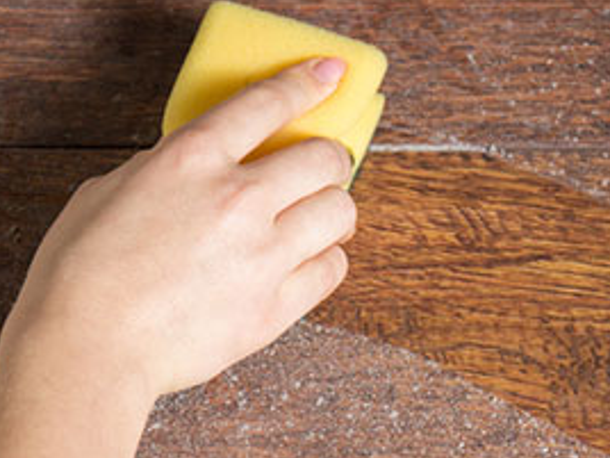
Input: Measure the straight-line distance from the surface at (153, 352) to the sponge seen at (267, 55).
Output: 5.2in
Input: Is the sponge seen at (267, 55) less than 40in out from the lens?
Output: yes
Input: Straight-line distance, the surface at (463, 336) to the surface at (435, 415)?
Output: 1.4in
